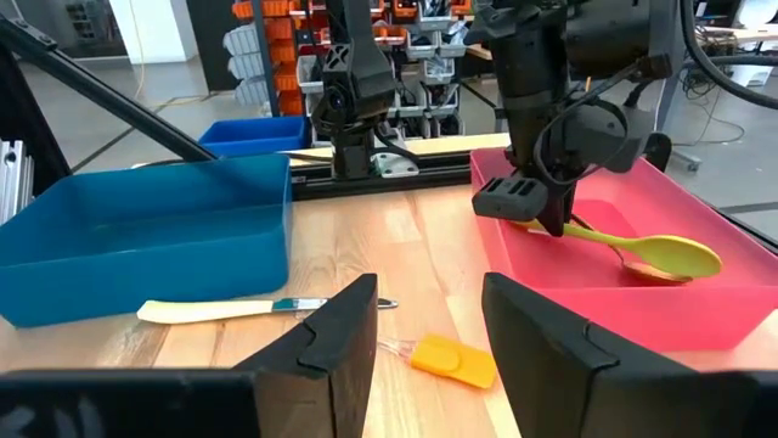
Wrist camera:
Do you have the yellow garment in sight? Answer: No
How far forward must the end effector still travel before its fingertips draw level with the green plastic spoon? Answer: 214mm
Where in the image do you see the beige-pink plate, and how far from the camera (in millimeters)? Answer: Not in the image
